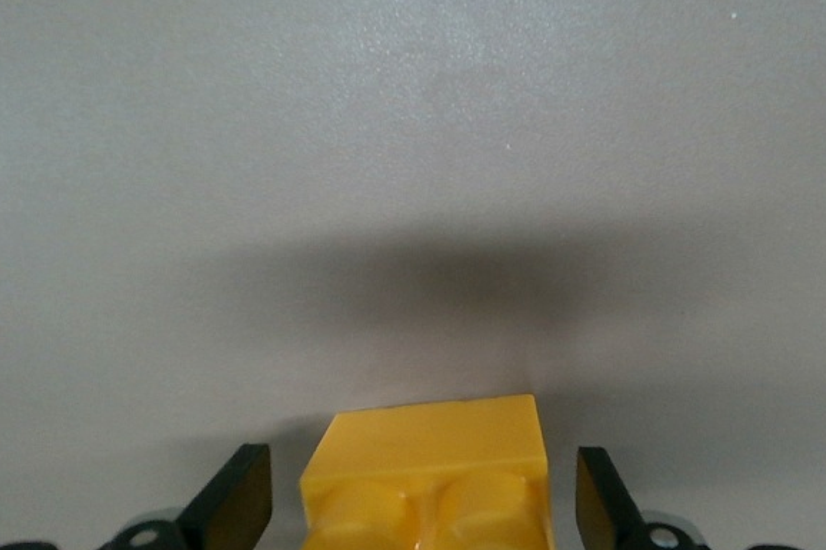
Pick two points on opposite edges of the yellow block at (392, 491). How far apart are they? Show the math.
True size ≈ 6.0 cm
Opposite edges: (300, 491), (549, 491)
Apparent size = 549 − 300 = 249 px
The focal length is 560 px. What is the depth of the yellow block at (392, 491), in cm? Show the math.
Distance = focal length × true size / apparent size = 560 × 6.0 / 249 = 13.5 cm
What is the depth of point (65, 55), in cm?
15.6
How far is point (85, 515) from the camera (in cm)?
18.1
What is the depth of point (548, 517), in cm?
13.0
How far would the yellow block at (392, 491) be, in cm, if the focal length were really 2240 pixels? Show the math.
Distance = focal length × true size / apparent size = 2240 × 6.0 / 249 = 54.0 cm
